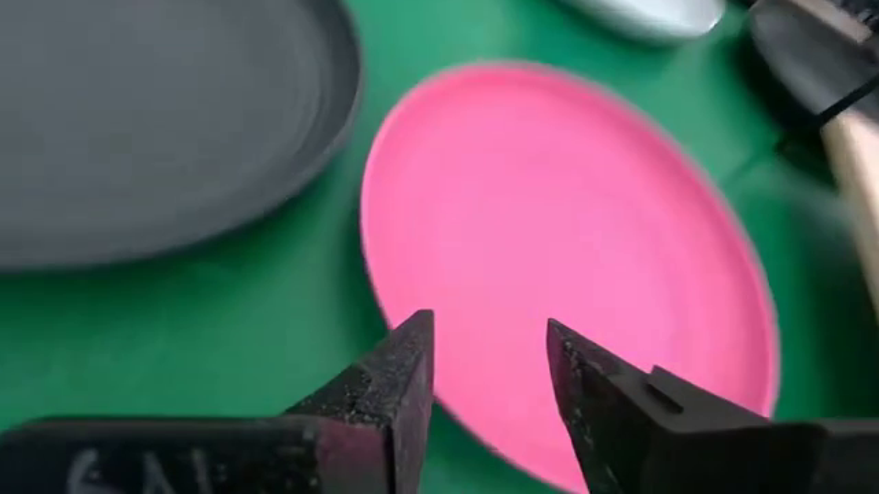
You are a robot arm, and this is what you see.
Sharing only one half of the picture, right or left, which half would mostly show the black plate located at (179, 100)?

left

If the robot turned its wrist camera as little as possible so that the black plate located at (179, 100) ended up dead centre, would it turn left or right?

left

